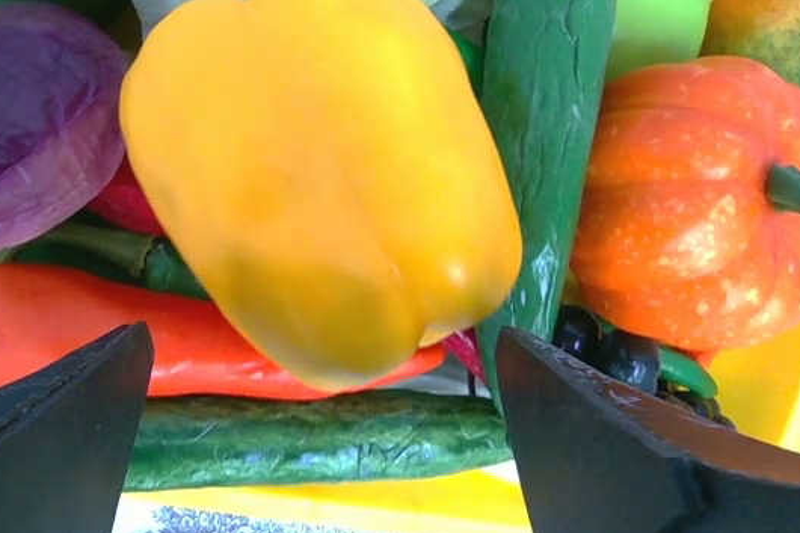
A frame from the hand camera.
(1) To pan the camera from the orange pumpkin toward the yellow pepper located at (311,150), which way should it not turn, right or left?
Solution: right
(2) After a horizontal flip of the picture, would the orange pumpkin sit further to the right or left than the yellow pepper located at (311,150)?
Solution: left
